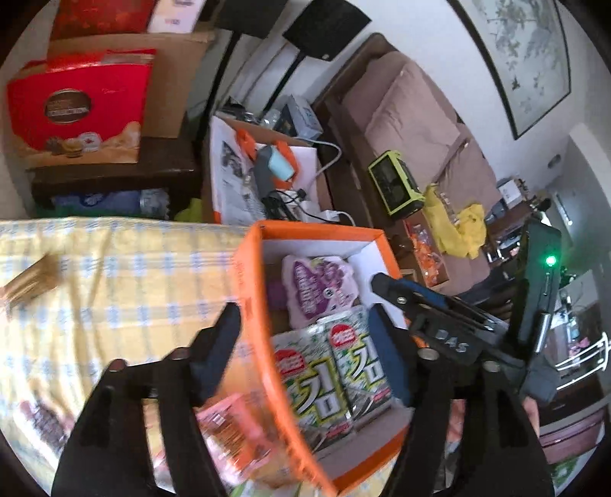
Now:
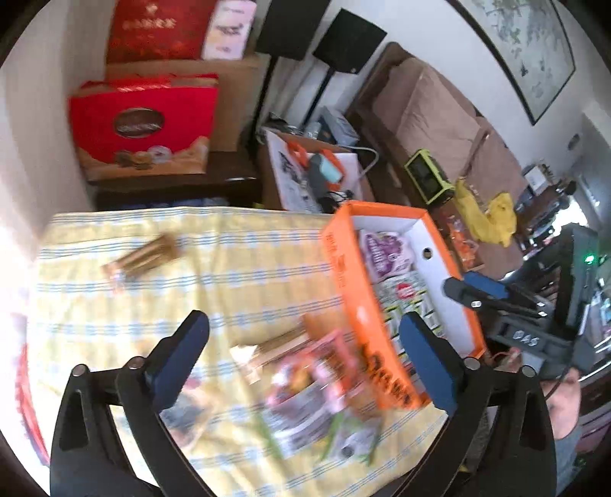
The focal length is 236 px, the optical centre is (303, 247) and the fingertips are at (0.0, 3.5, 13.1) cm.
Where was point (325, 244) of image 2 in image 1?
[236, 274]
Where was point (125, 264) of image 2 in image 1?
[11, 289]
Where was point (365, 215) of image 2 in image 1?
[290, 239]
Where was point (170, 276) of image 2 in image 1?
[51, 308]
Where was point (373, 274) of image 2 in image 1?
[299, 315]
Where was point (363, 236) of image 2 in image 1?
[289, 265]
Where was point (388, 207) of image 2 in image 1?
[326, 228]
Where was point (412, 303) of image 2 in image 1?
[351, 351]
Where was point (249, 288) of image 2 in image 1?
[130, 330]
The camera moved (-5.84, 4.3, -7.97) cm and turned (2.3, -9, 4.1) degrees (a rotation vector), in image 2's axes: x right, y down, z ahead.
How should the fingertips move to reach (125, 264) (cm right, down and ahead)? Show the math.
Same point in image 1: (11, 289)
Lens distortion: too large to triangulate
Depth ≈ 18.6 cm
Right of the camera ≈ -17.8 cm
Down from the camera ≈ 1.7 cm
Offset = (right, down, depth) - fingertips = (-17.8, 1.7, 18.6) - (0.0, 3.5, 13.1) = (-17.8, -1.8, 5.5) cm
Between the fingers? no
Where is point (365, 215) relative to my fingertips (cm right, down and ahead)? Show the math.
Same point in image 1: (290, 239)
Lens distortion: small
Without the rotation = (290, 239) rotated by (-2.3, 9, -4.1) degrees = (327, 248)
Shift in x = 327 - 365 = -38 px
Pixels from centre = 327 - 303 = 24 px
Depth = (focal length × move right - pixels from centre × move ahead) / shift = (236 × (-5.84) - 24 × (-7.97)) / (-38) = (-1378.24 - (-191.28)) / (-38) = -1186.96 / (-38) = 31.2 cm
Right of the camera ≈ 8.4 cm
Down from the camera ≈ -4.3 cm
Offset = (right, down, depth) - fingertips = (8.4, -4.3, 31.2) - (0.0, 3.5, 13.1) = (8.4, -7.8, 18.1) cm
Between the fingers? no
